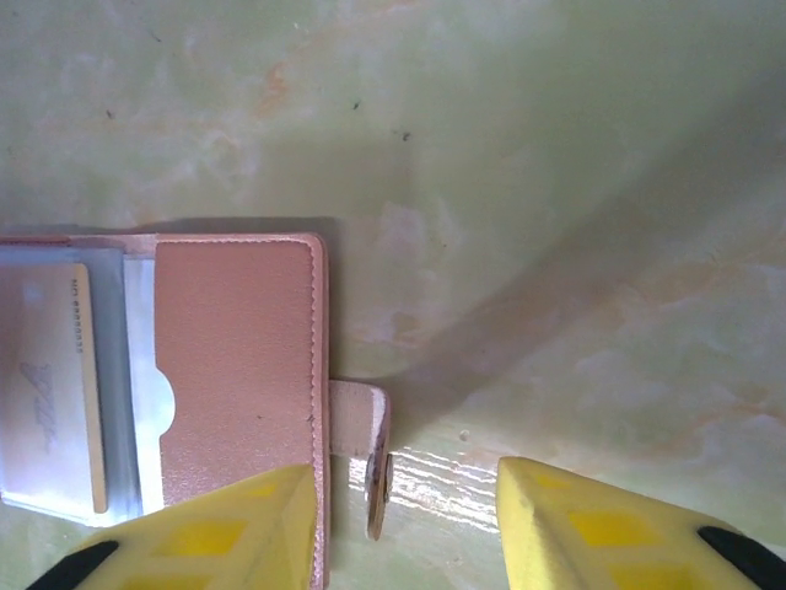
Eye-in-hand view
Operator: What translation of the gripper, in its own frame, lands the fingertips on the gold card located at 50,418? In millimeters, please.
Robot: 128 left, 41 down and 68 forward
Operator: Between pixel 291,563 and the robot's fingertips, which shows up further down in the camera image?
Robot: pixel 291,563
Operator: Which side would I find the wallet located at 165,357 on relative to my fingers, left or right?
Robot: left
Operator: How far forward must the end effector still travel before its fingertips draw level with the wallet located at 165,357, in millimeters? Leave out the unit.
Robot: 60
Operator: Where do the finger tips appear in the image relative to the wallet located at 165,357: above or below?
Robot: below
